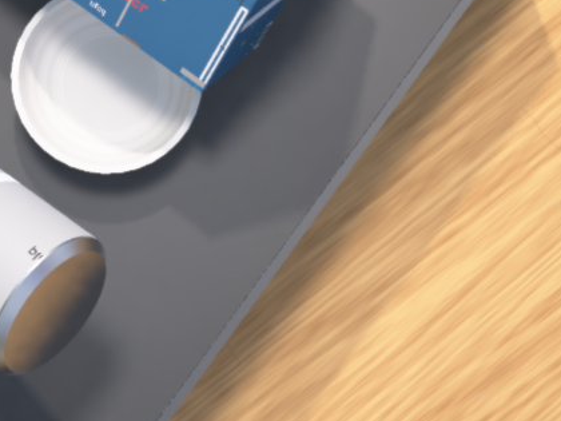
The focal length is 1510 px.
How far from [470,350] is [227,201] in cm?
13.7

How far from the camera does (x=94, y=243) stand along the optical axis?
23.63 inches

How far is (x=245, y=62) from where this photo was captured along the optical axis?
726mm

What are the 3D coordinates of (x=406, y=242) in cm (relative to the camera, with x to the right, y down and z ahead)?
(6.1, 1.5, 72.8)

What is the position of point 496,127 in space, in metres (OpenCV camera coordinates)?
(0.104, -0.040, 0.732)

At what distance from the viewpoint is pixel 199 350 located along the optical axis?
2.359 ft

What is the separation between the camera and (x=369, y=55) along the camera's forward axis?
72.8cm

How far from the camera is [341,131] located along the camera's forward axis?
28.58 inches

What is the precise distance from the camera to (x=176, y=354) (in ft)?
2.357

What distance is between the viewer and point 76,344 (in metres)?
0.718

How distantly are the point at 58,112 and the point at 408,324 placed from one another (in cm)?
19.5

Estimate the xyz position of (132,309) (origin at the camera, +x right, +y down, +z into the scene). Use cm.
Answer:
(-7.0, 4.7, 71.9)

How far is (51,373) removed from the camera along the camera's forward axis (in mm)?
716

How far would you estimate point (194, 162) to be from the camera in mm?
723
